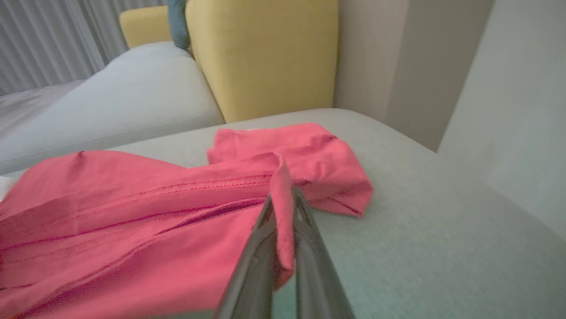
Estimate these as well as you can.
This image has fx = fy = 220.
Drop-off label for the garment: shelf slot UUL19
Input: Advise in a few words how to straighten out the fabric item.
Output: Lift it gently and spread it flat
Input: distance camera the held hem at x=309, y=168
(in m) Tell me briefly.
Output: In this image, the depth of the held hem at x=309, y=168 is roughly 0.200 metres.
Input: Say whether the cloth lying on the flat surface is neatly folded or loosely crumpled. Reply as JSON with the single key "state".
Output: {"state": "loosely crumpled"}
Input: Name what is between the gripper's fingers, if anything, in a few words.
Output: a pinched edge of red-pink cloth
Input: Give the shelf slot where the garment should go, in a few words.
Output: UUL19
